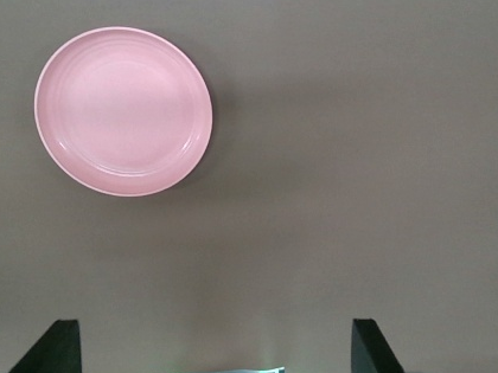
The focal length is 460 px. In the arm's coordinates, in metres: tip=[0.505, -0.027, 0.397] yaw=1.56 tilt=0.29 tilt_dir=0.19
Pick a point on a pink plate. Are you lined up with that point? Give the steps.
Pink plate: at (122, 103)
Spot straight below the gripper: (215, 83)
Error right in the image: about -0.110 m
Error up in the image: about -0.018 m
Image right, in the arm's axes = (cos(yaw), sin(yaw)) = (cos(1.56), sin(1.56)) = (0.011, 1.000)
Image up, in the arm's axes = (-sin(yaw), cos(yaw)) = (-1.000, 0.011)
Move = error right * image right + error up * image up = -0.110 * (0.011, 1.000) + (-0.018) * (-1.000, 0.011) = (0.017, -0.110) m
Target = tip + move = (0.505, -0.027) + (0.017, -0.110) = (0.522, -0.137) m
Distance to move = sqrt(0.017^2 + (-0.110)^2) = 0.111 m
Lined up (within 0.02 m)? 0.111 >= 0.02, so no
